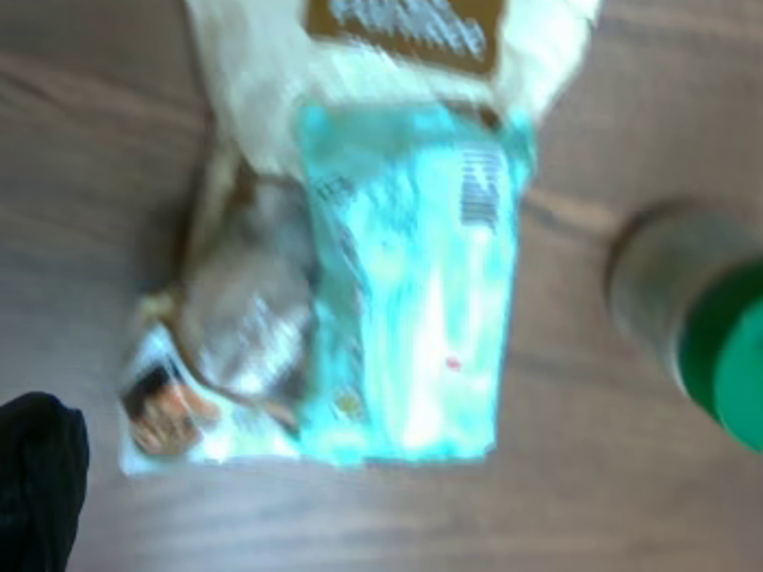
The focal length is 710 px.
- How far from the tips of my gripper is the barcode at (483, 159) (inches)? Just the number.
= 5.5
